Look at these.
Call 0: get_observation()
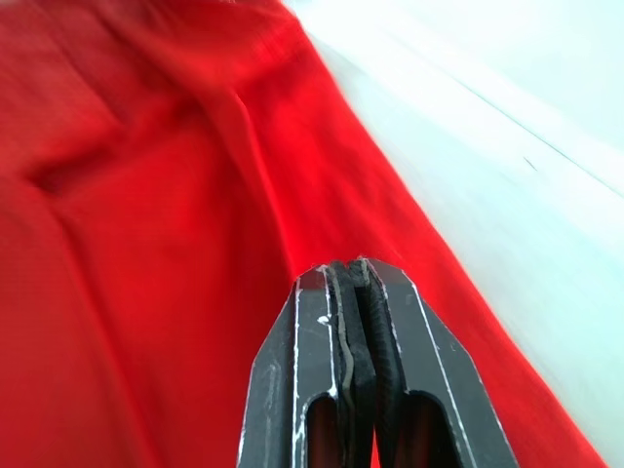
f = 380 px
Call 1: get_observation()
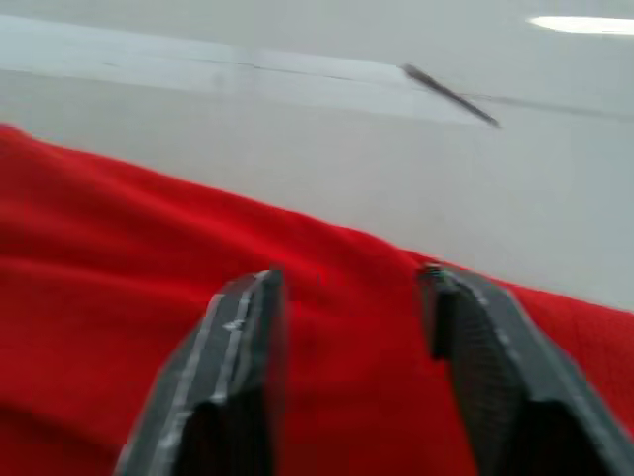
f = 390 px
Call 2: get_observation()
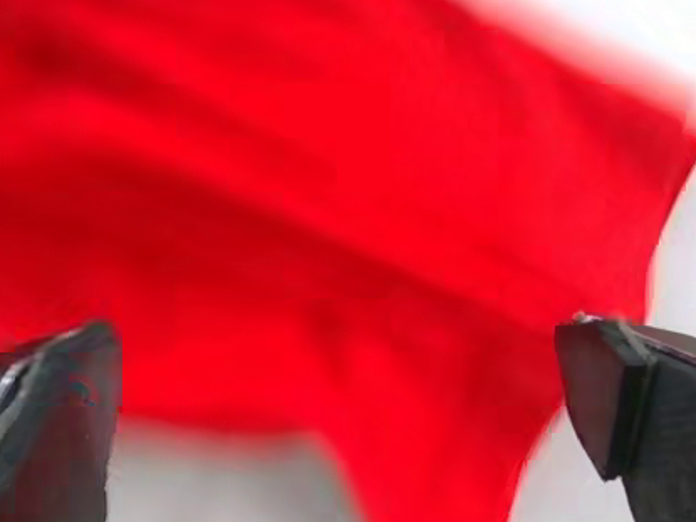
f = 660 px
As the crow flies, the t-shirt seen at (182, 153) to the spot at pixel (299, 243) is 4.1 centimetres.
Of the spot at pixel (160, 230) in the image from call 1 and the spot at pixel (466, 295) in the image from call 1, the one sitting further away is the spot at pixel (160, 230) in the image from call 1.
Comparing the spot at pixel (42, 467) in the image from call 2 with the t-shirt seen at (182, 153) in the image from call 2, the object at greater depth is the t-shirt seen at (182, 153) in the image from call 2.
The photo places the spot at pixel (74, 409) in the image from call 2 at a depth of 7.3 centimetres.
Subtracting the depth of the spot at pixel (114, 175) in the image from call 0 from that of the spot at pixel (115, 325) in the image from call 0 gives -3.4 centimetres.
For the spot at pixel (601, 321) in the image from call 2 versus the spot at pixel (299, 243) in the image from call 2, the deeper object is the spot at pixel (299, 243) in the image from call 2.
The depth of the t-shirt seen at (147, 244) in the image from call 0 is 14.5 centimetres.
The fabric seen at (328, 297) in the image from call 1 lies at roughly 11.7 centimetres from the camera.
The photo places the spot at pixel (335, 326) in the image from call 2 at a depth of 18.3 centimetres.
